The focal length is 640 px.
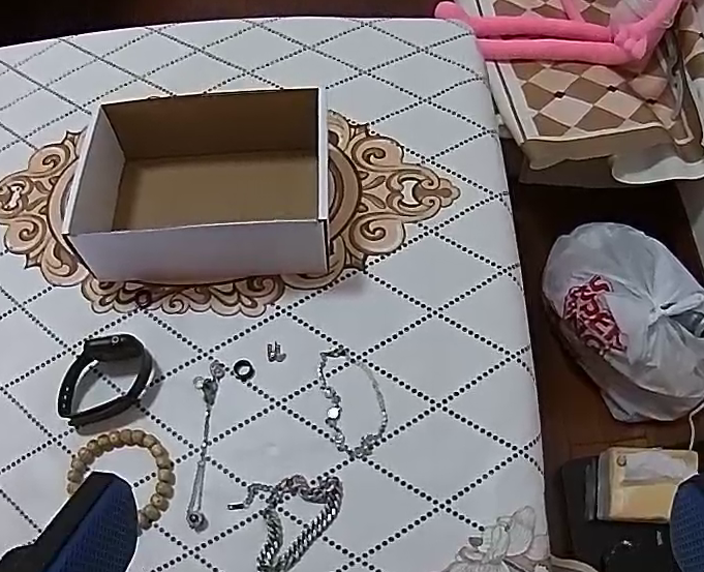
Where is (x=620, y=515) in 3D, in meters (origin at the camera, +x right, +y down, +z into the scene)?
(0.336, 0.292, 0.718)

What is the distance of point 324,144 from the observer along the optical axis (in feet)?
1.402

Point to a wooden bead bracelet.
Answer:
(153, 468)

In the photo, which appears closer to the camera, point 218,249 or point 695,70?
point 218,249

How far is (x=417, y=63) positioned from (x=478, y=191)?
0.502ft

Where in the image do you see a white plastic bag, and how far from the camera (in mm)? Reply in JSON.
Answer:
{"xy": [632, 328], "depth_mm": 722}

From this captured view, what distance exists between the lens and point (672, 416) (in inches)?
31.73

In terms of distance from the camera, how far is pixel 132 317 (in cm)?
44.7

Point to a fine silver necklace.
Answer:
(353, 405)

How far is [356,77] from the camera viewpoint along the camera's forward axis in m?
0.553

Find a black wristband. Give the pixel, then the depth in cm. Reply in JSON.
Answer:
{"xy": [106, 380], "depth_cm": 42.5}

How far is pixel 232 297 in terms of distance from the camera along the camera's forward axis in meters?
0.455

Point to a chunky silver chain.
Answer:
[296,519]

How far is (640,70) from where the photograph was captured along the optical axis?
88.8 centimetres

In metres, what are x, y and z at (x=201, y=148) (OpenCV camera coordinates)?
(-0.124, -0.112, 0.504)

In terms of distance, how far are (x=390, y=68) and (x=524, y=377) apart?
1.004 feet

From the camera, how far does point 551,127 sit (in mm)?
825

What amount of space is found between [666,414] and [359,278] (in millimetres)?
581

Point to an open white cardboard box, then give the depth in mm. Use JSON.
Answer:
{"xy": [203, 242], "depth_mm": 414}

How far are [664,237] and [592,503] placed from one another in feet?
1.456

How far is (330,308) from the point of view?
0.450 m

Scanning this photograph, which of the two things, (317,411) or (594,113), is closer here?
(317,411)

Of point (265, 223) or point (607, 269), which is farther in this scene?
point (607, 269)
